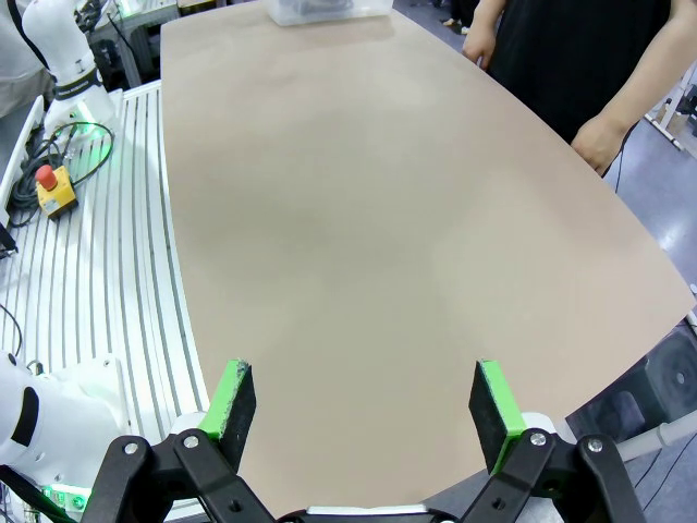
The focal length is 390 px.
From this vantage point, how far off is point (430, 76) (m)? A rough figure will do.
~0.65 metres
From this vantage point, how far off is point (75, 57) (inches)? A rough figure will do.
~26 inches
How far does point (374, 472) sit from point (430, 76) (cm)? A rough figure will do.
~64 centimetres
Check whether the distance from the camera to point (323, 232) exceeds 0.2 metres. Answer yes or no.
yes
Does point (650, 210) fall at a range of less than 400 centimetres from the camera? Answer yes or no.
yes
